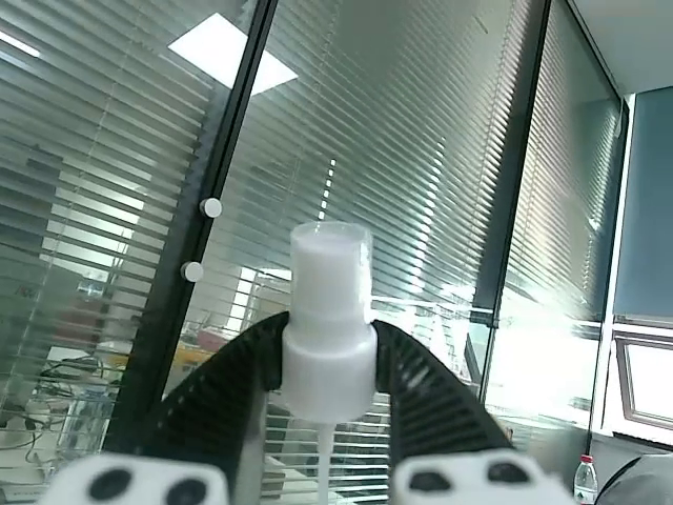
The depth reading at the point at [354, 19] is 809 millimeters.
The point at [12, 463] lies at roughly 519 millimeters from the camera.
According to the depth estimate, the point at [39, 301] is 526 millimeters from the camera.
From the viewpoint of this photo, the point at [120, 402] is 589 millimeters away.
